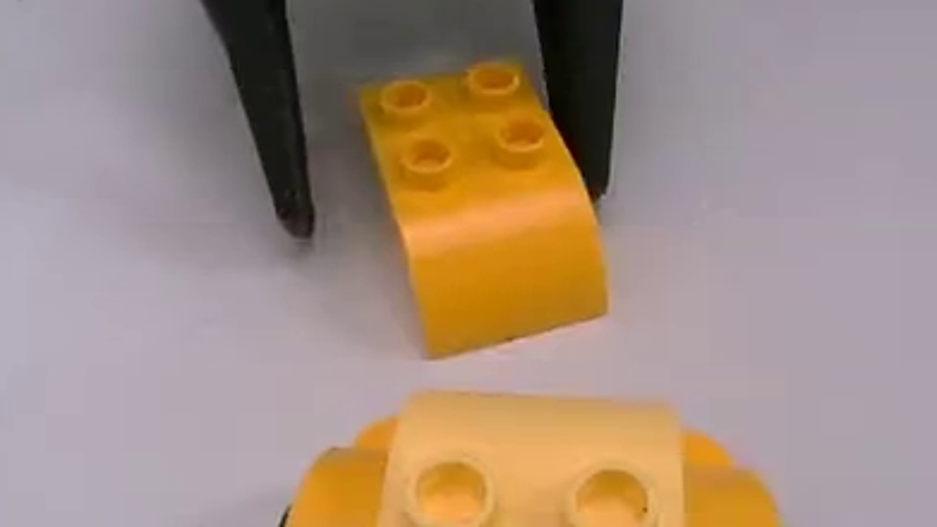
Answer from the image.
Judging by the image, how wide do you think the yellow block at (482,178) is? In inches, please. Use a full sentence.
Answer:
Side to side, the width of the yellow block at (482,178) is about 1.2in.
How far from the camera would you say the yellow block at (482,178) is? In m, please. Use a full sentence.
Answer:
The yellow block at (482,178) is at a depth of 0.158m.
